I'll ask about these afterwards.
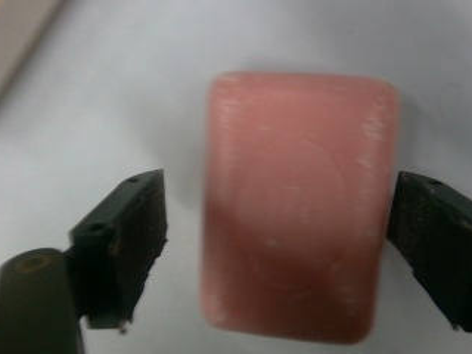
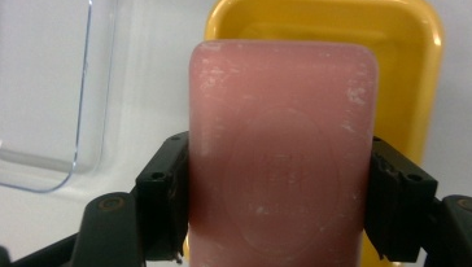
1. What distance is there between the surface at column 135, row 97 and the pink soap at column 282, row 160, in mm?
125 mm
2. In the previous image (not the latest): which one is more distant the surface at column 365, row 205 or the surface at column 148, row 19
The surface at column 148, row 19
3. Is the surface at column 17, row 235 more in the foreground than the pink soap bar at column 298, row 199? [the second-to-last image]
No
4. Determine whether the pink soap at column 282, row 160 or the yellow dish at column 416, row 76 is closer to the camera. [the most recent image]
The pink soap
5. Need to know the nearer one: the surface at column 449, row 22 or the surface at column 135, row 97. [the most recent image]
The surface at column 449, row 22
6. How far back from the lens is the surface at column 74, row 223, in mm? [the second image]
179 mm
